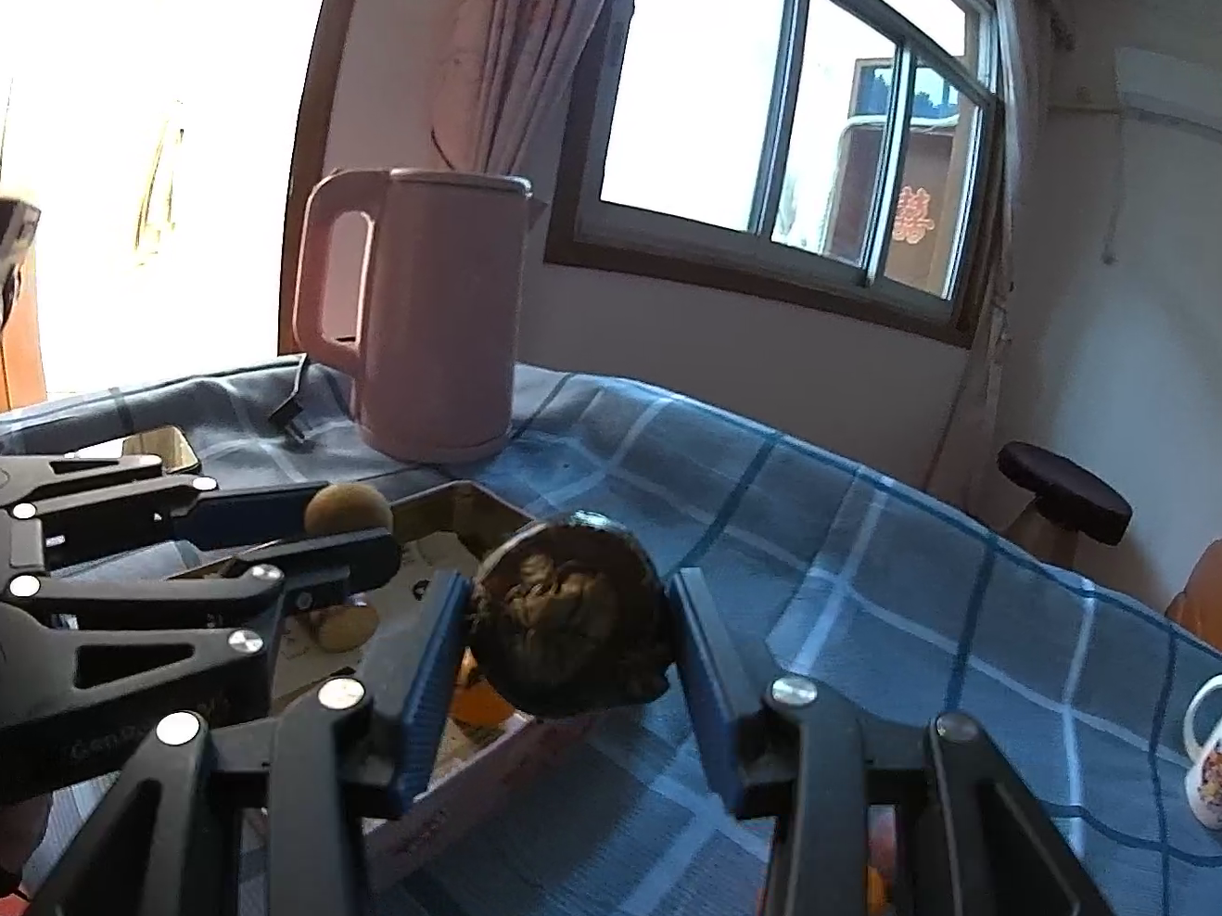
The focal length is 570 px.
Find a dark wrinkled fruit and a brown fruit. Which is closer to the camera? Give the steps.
Dark wrinkled fruit: at (572, 629), depth ≈ 9.8 cm
Brown fruit: at (347, 511), depth ≈ 16.0 cm
Comparison: 9.8 < 16.0
Closer to the camera: dark wrinkled fruit
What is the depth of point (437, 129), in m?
0.967
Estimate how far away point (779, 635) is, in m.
0.305
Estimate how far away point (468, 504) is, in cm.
33.6
